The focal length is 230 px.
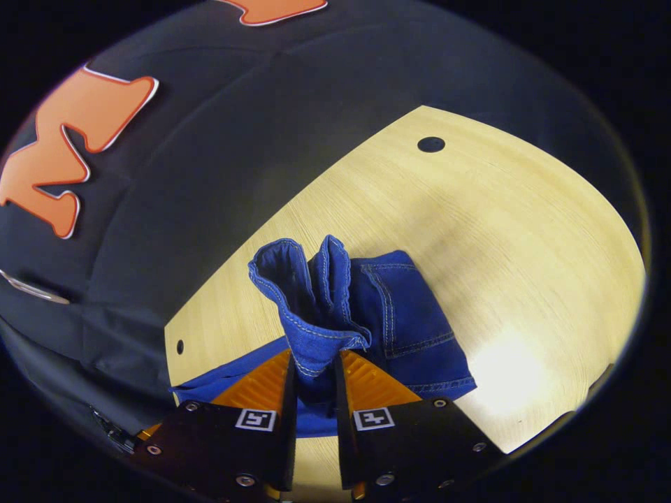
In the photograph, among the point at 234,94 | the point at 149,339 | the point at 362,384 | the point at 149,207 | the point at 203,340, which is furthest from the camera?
the point at 149,339

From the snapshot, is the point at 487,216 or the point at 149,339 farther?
the point at 149,339

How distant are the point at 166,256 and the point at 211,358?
11.66 inches

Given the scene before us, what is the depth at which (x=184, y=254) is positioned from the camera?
0.435 meters

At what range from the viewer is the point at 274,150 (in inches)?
14.17

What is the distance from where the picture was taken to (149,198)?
11.06 inches

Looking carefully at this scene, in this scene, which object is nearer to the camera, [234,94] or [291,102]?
[234,94]

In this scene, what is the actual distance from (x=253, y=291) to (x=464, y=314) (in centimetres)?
38.3

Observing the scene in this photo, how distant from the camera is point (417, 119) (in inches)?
16.07

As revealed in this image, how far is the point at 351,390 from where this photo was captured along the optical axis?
88 millimetres

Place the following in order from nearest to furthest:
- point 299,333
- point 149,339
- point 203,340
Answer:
point 299,333, point 203,340, point 149,339

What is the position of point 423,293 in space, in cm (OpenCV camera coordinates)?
(10.3, 5.3, 23.9)

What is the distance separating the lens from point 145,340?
520 mm

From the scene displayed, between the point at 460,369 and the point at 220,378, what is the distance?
448 mm

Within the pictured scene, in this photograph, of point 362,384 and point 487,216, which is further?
point 487,216

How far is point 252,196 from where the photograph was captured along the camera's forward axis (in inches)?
16.73

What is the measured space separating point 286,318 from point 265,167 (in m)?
0.365

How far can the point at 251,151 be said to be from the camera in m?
0.337

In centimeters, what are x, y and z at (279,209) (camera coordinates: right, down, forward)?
(-12.8, -11.1, 49.9)

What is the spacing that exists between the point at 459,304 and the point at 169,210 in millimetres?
495

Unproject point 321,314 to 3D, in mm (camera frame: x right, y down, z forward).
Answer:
(-9, 52, 156)

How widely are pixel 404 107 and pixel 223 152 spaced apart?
0.426m

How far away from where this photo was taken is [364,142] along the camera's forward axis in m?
0.456
